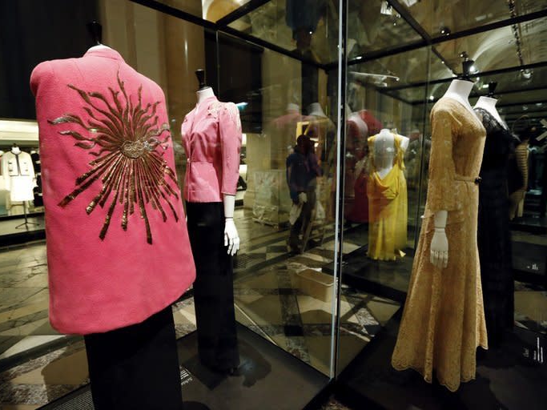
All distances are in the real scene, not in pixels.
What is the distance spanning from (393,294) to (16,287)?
343 cm

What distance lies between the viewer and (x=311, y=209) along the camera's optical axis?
82.8 inches

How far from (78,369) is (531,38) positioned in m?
4.03

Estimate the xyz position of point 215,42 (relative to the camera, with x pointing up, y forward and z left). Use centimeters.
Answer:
(144, 251, 51)

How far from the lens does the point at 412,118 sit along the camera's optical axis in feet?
9.83

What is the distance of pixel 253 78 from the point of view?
92.3 inches

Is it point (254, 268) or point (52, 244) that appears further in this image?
point (254, 268)

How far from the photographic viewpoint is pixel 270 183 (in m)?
2.37

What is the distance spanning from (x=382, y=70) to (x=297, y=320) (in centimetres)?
220

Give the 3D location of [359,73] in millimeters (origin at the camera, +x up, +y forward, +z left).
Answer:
(920, 2004, -597)

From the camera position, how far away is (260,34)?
7.51 feet

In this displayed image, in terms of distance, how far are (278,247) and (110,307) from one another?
1.69 m

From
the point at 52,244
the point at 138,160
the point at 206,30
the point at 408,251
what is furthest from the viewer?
the point at 408,251

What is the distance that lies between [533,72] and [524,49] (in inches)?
8.3

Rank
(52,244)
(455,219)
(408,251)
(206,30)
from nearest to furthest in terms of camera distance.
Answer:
(52,244), (455,219), (206,30), (408,251)

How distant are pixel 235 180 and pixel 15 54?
1.30 meters

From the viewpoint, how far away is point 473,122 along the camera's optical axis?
1.42 metres

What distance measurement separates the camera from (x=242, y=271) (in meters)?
2.56

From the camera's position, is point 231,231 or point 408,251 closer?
point 231,231

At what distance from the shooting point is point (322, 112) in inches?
71.7

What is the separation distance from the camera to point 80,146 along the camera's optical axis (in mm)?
760

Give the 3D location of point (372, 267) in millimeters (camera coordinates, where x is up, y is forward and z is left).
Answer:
(-693, 3163, -1082)

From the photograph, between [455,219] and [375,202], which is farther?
[375,202]
